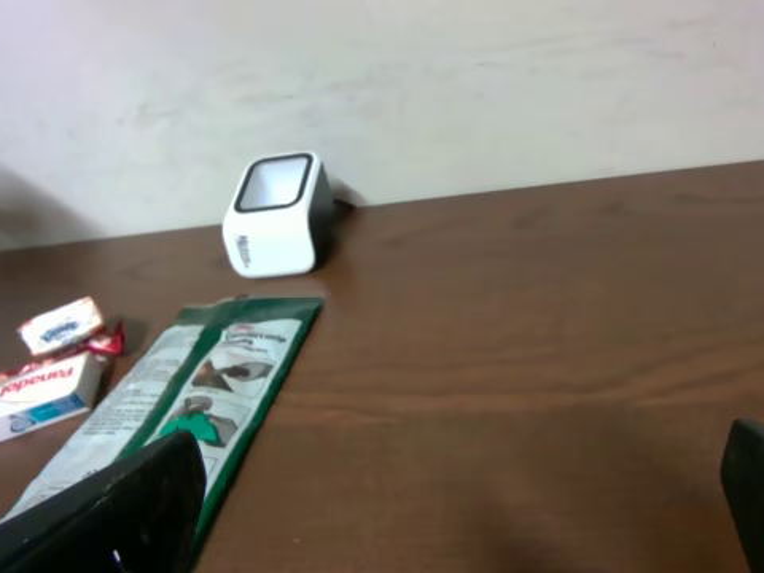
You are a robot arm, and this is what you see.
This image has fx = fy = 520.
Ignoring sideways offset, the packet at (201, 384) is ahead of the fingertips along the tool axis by 225 mm.
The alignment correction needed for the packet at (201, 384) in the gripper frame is 178 mm left and 142 mm down.
